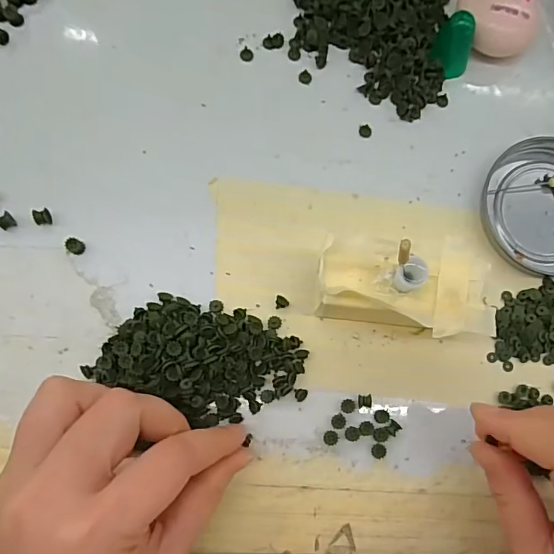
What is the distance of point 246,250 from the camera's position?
25.9 centimetres

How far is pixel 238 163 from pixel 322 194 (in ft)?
0.159

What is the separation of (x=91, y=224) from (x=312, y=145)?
0.126 m

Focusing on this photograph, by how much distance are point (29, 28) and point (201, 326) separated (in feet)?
0.615

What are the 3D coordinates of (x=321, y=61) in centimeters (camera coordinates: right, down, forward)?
(2.8, -11.8, 28.7)

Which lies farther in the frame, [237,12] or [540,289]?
[237,12]

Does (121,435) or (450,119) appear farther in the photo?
(450,119)

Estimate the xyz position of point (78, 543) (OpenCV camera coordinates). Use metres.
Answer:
(-0.064, 0.087, 0.145)

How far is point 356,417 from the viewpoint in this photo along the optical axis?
0.756ft

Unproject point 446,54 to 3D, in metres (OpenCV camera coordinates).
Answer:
(0.098, -0.121, 0.275)

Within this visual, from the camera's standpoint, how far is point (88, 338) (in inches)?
9.72

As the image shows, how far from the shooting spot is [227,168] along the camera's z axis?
0.272 m

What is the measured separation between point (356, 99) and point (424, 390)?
17.0cm

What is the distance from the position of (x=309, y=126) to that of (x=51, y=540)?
0.233 metres

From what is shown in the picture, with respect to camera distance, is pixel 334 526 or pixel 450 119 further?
pixel 450 119

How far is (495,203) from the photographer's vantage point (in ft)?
0.864

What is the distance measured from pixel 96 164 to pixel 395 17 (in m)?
0.183

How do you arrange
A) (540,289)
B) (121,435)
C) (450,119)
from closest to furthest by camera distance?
(121,435) < (540,289) < (450,119)

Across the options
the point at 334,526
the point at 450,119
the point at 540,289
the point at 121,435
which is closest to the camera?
the point at 121,435

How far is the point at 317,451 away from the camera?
8.95 inches

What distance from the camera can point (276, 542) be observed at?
0.215m

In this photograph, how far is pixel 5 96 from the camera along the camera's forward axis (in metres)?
0.285

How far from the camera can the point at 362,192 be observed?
0.268 metres
